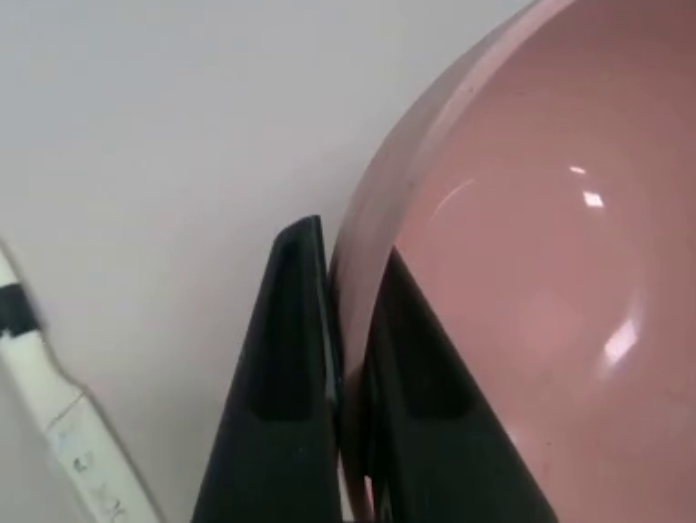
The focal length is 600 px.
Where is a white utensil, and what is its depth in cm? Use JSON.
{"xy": [55, 420], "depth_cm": 26.2}
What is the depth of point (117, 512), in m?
0.251
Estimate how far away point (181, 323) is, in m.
0.304
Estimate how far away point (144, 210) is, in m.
0.332
